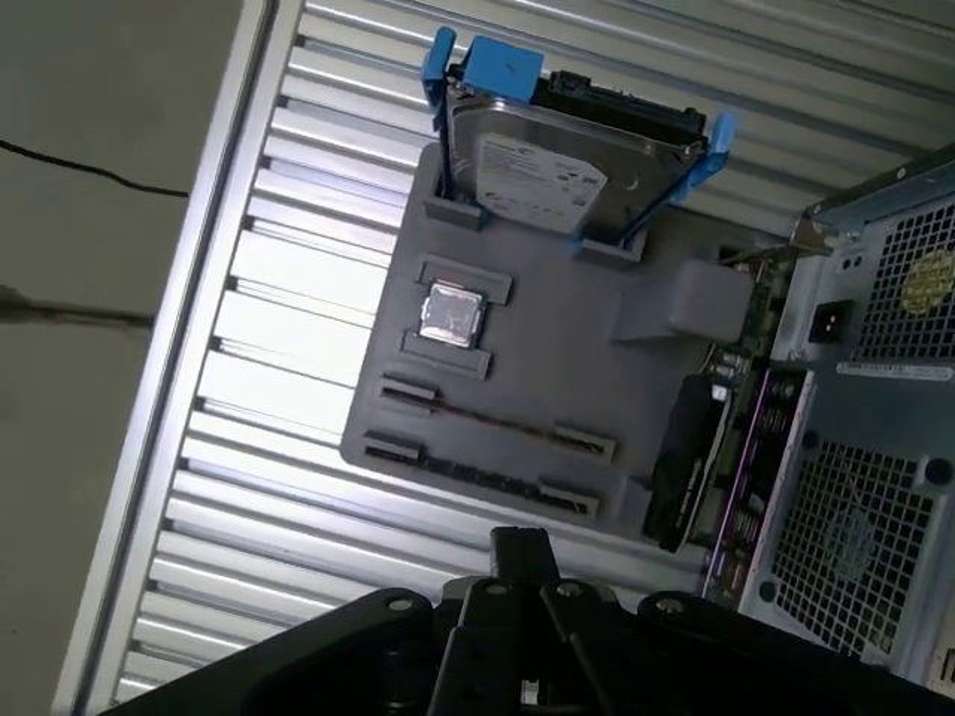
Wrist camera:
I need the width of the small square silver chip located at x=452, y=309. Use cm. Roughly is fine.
3 cm
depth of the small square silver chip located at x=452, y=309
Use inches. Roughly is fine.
14 in
